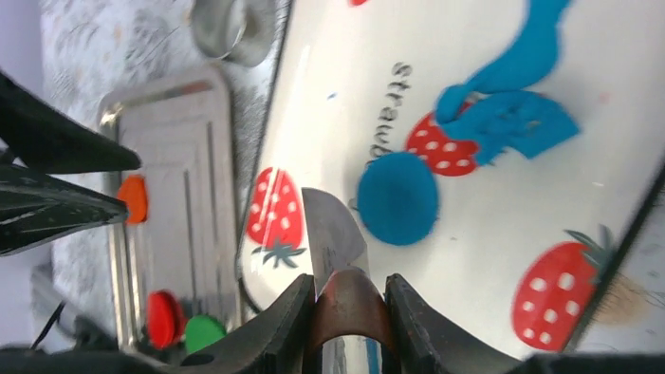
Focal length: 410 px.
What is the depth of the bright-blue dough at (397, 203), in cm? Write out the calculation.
True size ≈ 6.5 cm
Edge pixels: (397, 152), (397, 246)
Apparent size = 246 - 152 = 94 px
Distance = focal length * true size / apparent size = 410 * 6.5 / 94 = 28.4 cm
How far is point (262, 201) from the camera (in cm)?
35.5
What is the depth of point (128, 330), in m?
0.55
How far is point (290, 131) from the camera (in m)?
0.34
